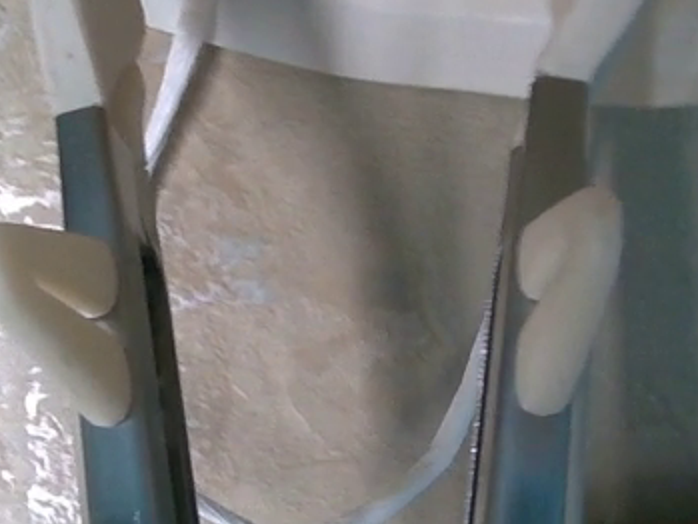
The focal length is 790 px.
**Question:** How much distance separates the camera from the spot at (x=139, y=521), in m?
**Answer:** around 0.073 metres

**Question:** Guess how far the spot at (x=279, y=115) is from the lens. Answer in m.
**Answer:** around 0.156 metres

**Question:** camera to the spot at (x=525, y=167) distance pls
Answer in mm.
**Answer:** around 87 millimetres

